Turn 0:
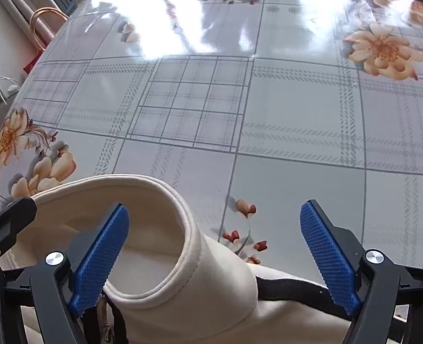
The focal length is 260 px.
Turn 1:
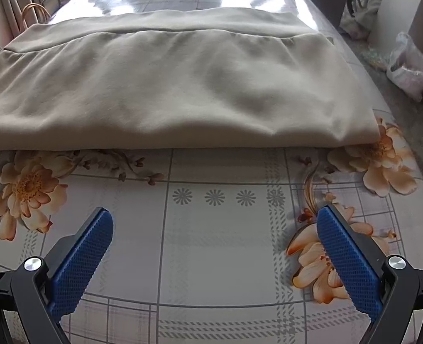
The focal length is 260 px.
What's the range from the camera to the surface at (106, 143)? 0.209 m
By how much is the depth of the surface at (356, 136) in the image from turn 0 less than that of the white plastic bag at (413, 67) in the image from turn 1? 0.760 m
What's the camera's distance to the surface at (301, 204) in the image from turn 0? 0.164 m
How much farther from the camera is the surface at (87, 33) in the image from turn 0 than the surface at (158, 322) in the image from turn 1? 0.137 m
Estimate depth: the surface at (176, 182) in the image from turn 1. 0.212 m
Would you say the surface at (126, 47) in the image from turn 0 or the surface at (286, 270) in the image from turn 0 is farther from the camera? the surface at (126, 47) in the image from turn 0
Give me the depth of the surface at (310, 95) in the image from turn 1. 0.239 m
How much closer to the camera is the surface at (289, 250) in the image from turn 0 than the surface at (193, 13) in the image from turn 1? 0.148 m
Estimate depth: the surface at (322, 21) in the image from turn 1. 0.380 m
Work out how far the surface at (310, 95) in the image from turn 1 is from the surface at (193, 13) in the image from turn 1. 0.200 m
